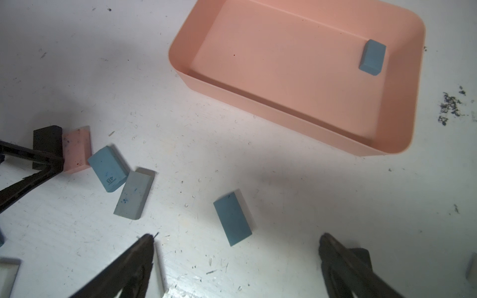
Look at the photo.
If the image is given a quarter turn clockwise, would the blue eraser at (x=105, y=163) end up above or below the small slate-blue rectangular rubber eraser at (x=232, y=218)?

above

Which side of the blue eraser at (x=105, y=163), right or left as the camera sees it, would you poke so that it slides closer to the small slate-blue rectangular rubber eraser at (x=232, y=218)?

left

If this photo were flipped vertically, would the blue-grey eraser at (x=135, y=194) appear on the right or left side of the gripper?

left

